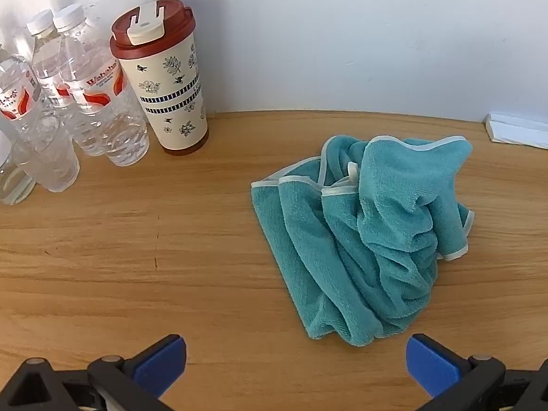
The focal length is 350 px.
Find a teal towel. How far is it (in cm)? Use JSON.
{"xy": [357, 222], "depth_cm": 28.0}
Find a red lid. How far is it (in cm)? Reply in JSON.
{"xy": [178, 17], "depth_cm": 24.2}
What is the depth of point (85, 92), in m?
0.27
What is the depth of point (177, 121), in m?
0.34
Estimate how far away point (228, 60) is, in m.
0.34
